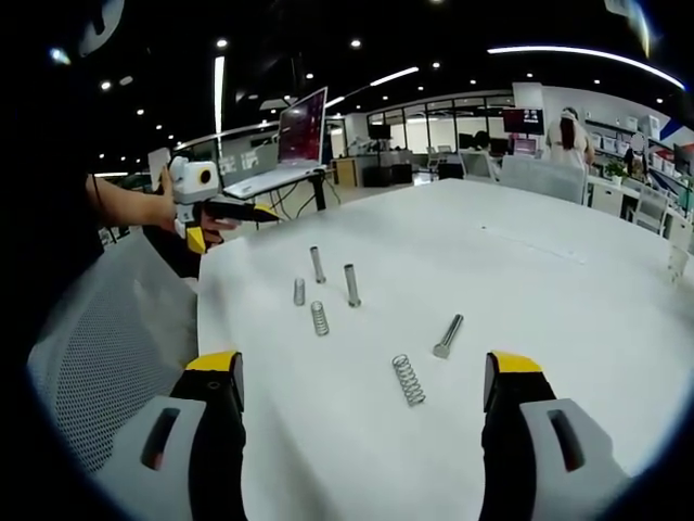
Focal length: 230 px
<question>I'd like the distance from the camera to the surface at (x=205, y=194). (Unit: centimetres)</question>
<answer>The depth is 31.1 cm.</answer>
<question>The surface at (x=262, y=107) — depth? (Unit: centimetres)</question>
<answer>I'd say 441.8 cm.</answer>
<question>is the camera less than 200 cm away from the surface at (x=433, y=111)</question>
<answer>no</answer>
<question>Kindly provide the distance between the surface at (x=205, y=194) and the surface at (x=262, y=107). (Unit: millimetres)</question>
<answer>Looks like 5769 mm.</answer>
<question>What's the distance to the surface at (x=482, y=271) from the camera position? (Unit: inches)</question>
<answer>The depth is 12.5 in.</answer>
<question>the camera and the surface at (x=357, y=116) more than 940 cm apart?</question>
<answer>no</answer>
